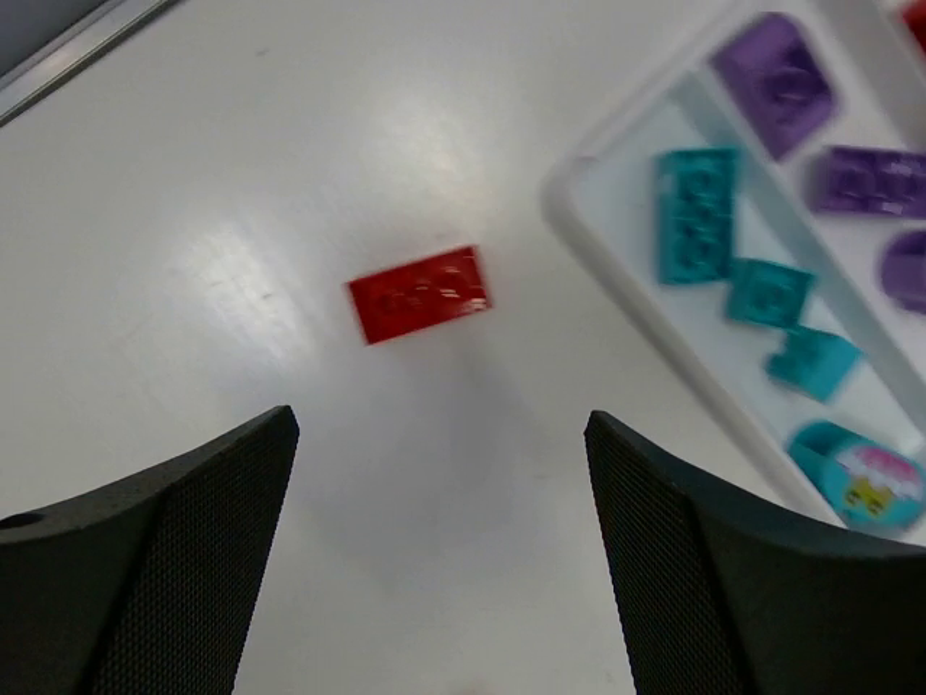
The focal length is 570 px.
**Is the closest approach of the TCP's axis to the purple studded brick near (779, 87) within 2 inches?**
No.

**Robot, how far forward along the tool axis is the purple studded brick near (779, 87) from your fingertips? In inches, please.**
I'd say 7.2 inches.

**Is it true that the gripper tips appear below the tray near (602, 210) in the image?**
Yes.

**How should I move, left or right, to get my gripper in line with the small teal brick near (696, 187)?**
Pretty sure it's right.

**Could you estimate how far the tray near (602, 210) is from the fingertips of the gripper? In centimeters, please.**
Something like 17.4 centimeters.

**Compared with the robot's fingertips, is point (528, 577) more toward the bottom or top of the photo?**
Point (528, 577) is nearer the bottom of the photo than the robot's fingertips.

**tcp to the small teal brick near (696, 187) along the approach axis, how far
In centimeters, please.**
About 14.9 centimeters along the axis.

